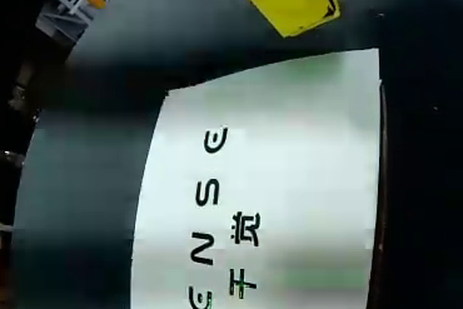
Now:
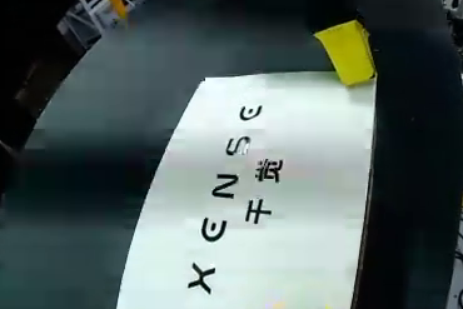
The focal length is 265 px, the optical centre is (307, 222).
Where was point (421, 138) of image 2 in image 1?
[446, 134]
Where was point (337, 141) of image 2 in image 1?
[330, 196]
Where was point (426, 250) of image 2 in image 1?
[449, 284]
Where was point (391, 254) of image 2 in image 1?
[408, 292]
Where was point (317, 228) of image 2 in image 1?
out of view
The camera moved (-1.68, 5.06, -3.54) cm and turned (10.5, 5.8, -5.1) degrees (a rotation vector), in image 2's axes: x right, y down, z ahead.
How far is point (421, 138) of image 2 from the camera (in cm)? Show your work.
Match in image 1: (446, 134)
Lens distortion: too large to triangulate
Depth by eye ≈ 20.4 cm
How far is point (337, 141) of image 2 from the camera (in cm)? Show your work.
Match in image 1: (330, 196)
Lens distortion: small
Without the rotation = (330, 196) rotated by (-10.5, -5.8, 5.1) degrees = (303, 246)
Disparity in y = 246 - 141 = 105 px
Pixels from centre = 246 - 222 = 24 px
Depth = (focal length · move down - pixels from centre · move ahead) / disparity = (265 · 5.06 - 24 · (-3.54)) / 105 = (1340.9 - (-84.96)) / 105 = 1425.86 / 105 = 13.6 cm
